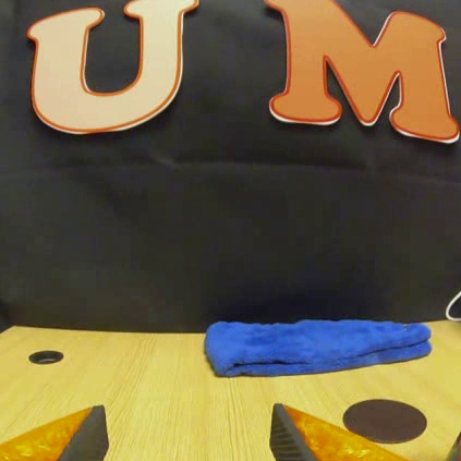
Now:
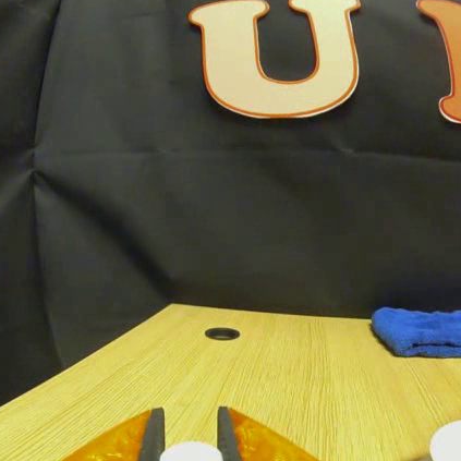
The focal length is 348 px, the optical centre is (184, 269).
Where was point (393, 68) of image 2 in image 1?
[224, 68]
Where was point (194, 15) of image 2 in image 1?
[32, 30]
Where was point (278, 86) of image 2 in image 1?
[98, 99]
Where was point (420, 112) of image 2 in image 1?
[247, 114]
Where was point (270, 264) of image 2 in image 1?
[94, 283]
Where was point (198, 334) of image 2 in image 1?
[23, 358]
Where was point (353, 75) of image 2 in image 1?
[175, 81]
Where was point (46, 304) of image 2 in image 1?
out of view
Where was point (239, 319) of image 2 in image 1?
[70, 341]
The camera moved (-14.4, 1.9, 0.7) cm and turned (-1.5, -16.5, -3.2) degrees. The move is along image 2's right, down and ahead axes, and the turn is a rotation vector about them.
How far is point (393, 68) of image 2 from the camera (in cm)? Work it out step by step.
Same point in image 1: (224, 68)
Lens distortion: too large to triangulate
Depth by eye ≈ 43.2 cm
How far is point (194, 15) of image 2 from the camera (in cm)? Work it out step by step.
Same point in image 1: (32, 30)
Lens distortion: too large to triangulate
Depth by eye ≈ 54.5 cm
